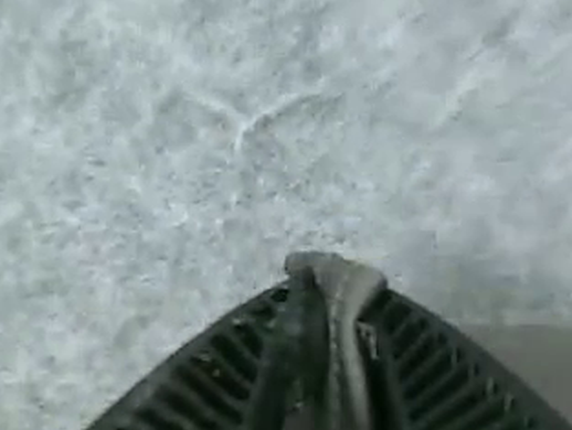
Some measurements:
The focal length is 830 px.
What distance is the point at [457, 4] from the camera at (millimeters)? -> Roughly 152 mm.
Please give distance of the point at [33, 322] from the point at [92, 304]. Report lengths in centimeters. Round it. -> About 1 cm apart.
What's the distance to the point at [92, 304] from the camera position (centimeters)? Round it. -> Estimated at 16 cm.
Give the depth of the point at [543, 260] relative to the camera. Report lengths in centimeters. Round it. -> Somewhere near 16 cm.
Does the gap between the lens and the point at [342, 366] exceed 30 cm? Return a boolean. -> false
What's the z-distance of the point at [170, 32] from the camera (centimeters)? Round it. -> 15 cm, roughly.
